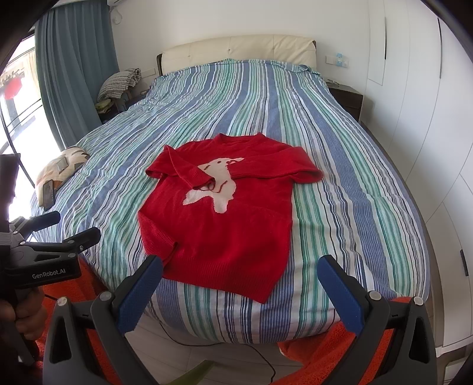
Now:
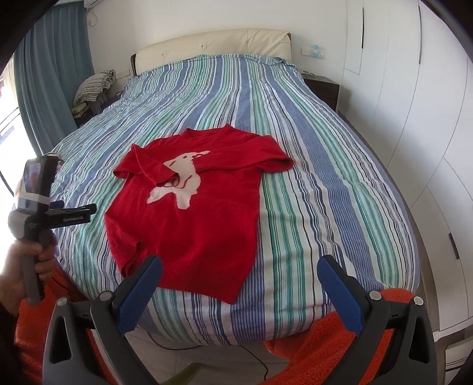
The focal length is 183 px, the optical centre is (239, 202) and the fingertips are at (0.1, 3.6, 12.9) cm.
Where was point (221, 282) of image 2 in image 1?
[254, 284]
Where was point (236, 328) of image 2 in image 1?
[262, 327]
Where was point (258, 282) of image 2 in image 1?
[288, 285]
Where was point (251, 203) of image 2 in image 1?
[285, 212]
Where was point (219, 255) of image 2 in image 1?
[255, 258]
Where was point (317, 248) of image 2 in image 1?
[341, 256]
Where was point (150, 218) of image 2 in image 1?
[187, 220]
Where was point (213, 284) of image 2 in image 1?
[247, 285]
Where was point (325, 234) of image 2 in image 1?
[349, 244]
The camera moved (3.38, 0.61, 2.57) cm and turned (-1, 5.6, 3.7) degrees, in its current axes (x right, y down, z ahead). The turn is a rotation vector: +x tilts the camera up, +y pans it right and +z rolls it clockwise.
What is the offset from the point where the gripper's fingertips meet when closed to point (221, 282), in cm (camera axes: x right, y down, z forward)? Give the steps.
Same point in image 1: (254, 284)
Lens distortion: too large to triangulate
Depth ≈ 25.4 cm
Right of the camera ≈ -2.6 cm
Down from the camera ≈ 12.0 cm
From the fingertips = (right, down, depth) − fingertips = (-2.6, 12.0, 25.4) − (0.1, 3.6, 12.9) = (-2.7, 8.4, 12.5) cm
Between the fingers? no
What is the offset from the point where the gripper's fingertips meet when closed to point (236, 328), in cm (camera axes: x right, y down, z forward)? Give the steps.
Same point in image 1: (262, 327)
Lens distortion: too large to triangulate
Depth ≈ 24.2 cm
Right of the camera ≈ -0.5 cm
Down from the camera ≈ 20.2 cm
From the fingertips = (right, down, depth) − fingertips = (-0.5, 20.2, 24.2) − (0.1, 3.6, 12.9) = (-0.6, 16.6, 11.3) cm
Between the fingers? no
